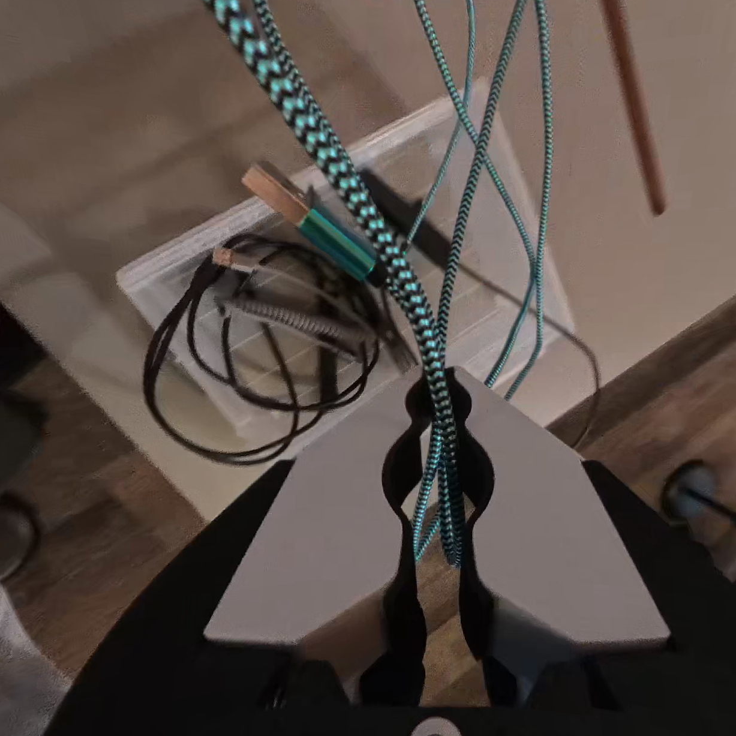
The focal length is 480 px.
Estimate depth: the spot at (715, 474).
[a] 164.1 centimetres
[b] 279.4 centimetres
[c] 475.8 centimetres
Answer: a
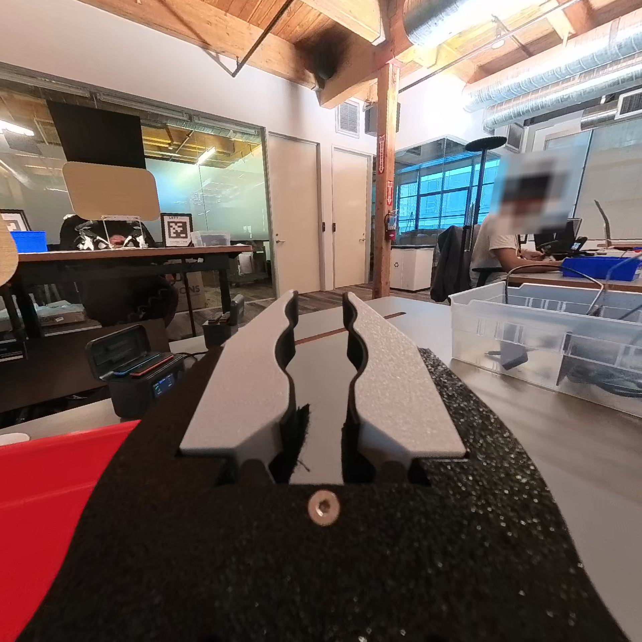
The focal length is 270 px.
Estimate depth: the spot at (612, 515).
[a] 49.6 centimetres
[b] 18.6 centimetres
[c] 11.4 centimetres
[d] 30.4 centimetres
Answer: b
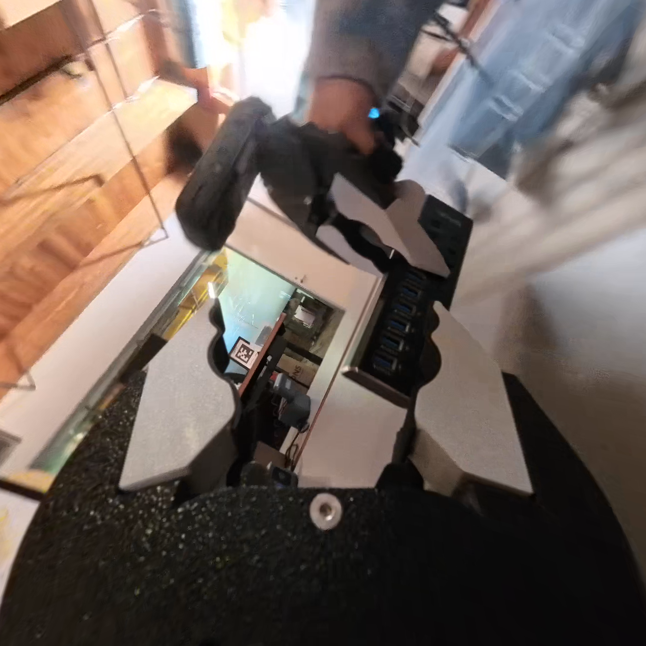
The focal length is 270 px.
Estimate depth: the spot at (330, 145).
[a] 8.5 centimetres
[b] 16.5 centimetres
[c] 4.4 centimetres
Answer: b
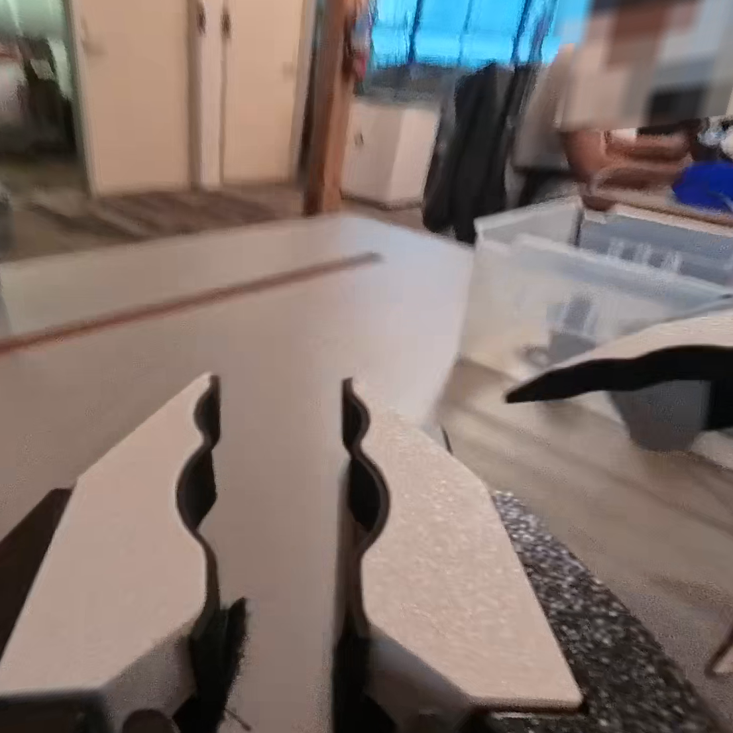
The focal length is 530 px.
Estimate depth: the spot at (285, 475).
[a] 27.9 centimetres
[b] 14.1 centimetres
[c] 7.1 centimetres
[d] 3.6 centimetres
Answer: a
